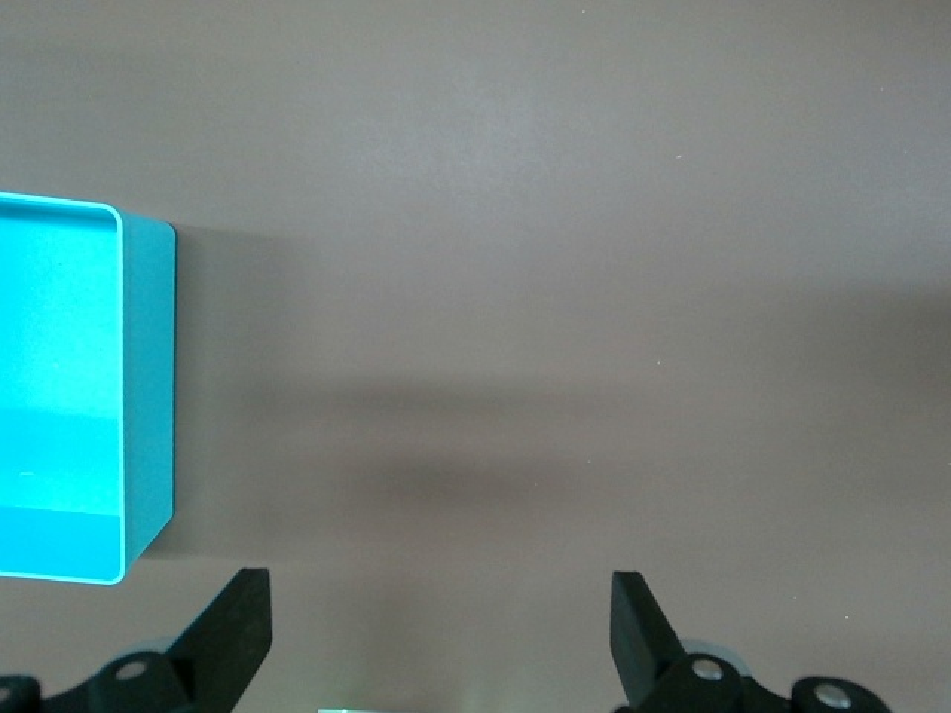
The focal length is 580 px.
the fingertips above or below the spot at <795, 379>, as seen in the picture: below
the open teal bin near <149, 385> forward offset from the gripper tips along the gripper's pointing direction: 34 centimetres
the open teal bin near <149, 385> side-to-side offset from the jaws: 28 centimetres left
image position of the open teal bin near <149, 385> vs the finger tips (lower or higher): higher
